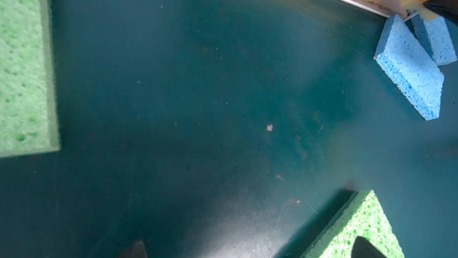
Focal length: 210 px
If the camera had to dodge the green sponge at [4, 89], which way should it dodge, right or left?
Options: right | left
right

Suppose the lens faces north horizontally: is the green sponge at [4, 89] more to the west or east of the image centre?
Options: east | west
west

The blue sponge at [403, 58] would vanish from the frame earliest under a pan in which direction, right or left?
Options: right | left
left

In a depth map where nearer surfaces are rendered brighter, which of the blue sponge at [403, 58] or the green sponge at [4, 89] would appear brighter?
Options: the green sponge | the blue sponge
the green sponge

